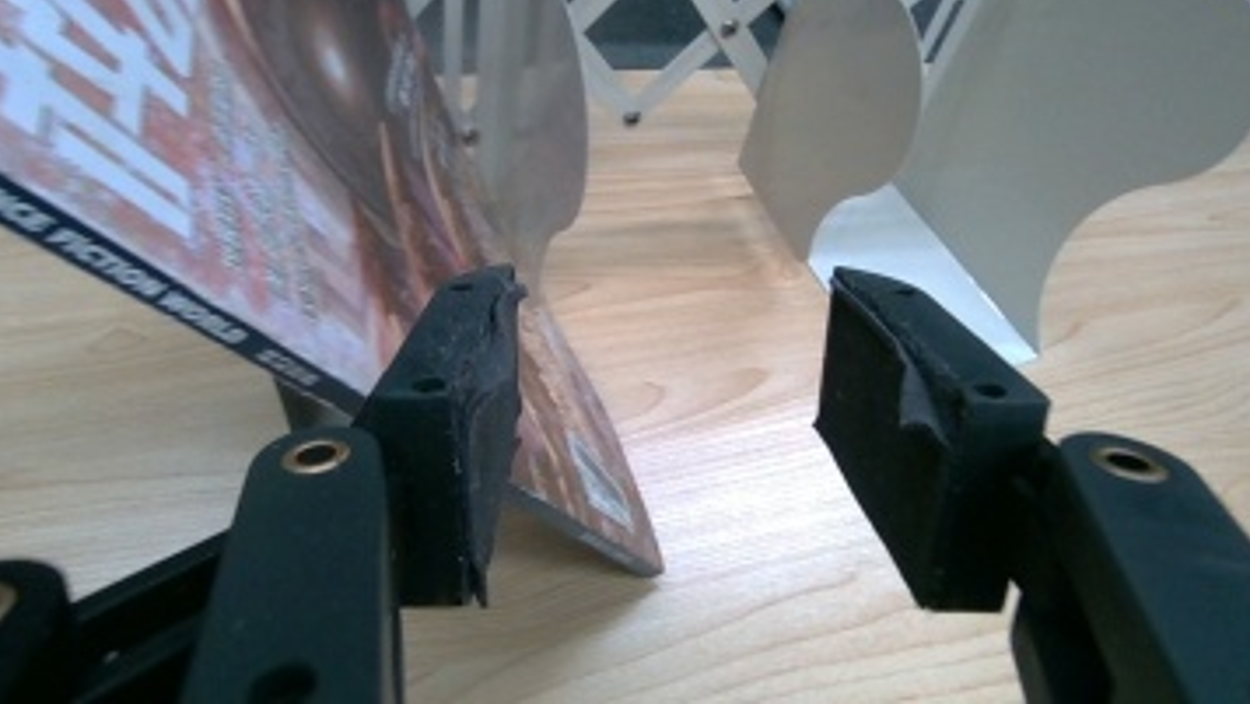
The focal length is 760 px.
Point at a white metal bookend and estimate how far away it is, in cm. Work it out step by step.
Pixel: (1090, 57)
Endpoints: (797, 1), (1129, 189)
Apparent span = √((1129 − 797)² + (189 − 1)²) = 382 px
Physical span ≈ 16.1 cm
Depth = focal length × physical span ÷ apparent span = 760 × 16.1 ÷ 382 = 32.0 cm
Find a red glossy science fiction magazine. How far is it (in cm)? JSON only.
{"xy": [141, 64], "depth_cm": 12.3}
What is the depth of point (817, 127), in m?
0.333
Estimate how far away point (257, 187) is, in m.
0.140
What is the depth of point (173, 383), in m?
0.299
